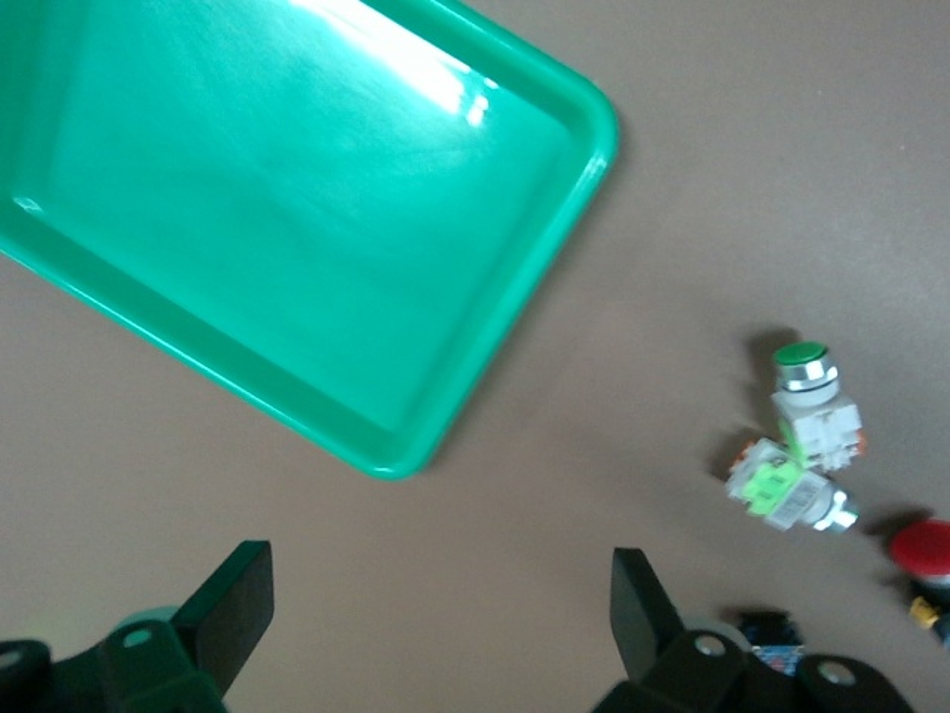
If I want the fingers aimed exactly at the green plastic tray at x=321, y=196, how do I shift them without going forward in centimetres? -> Slide 8.1 cm left and 14.3 cm up.
what depth is the green plastic tray at
In centimetres, please. -> Estimated at 33.1 cm.
